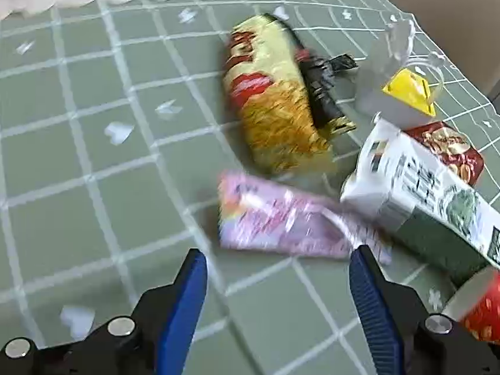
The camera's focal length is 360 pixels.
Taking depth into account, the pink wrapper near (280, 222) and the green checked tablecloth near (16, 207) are 0.14 metres apart.
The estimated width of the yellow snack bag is 0.05 metres.
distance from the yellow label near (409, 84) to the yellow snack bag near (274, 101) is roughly 0.14 metres
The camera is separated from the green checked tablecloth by 0.14 metres.
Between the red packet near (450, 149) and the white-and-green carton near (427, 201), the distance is 0.08 metres.
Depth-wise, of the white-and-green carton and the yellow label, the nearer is the white-and-green carton.
